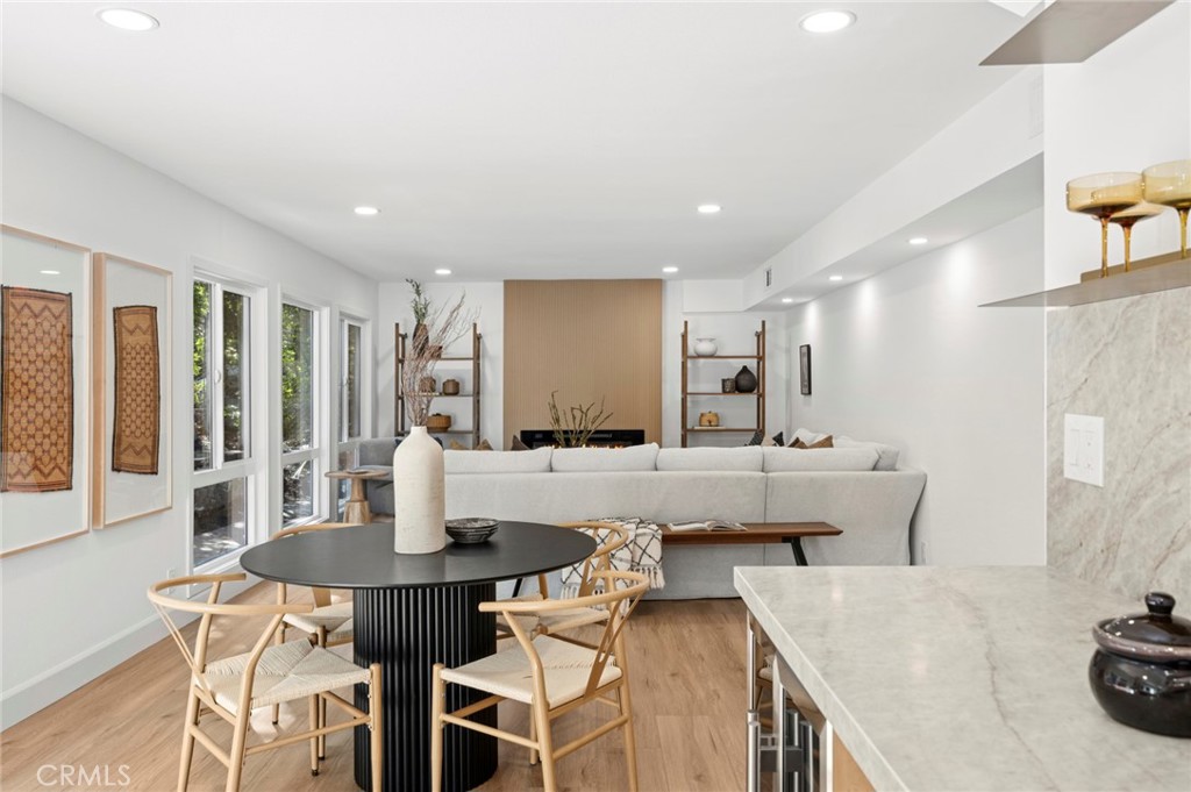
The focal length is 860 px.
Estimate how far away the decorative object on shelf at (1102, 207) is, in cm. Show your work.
Opposite edges: (1104, 172), (1104, 275)
Real size ≈ 16.3 cm
Apparent size = 275 - 172 = 103 px
Distance = focal length · real size / apparent size = 860 · 16.3 / 103 = 136.1 cm
